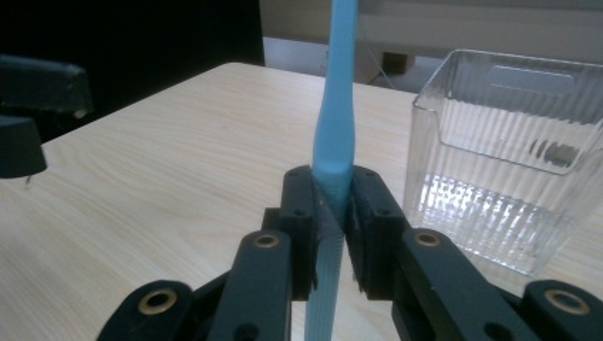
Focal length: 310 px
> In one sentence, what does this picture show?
A black robotic gripper grasps a slim blue object over a light wooden table, with a transparent container nearby.
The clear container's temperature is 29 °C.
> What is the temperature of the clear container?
The clear container's temperature is 29 °C.
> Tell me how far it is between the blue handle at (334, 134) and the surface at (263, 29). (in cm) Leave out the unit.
191.9
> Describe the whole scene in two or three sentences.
A black gripper holds a long, light blue stick-like object upright above a pale wood-grain table. To the right stands a clear, ribbed plastic container, and a dark object pokes in from the left edge. The background behind the table is dark on the left and greyish on the right.
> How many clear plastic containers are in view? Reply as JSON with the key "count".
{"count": 1}
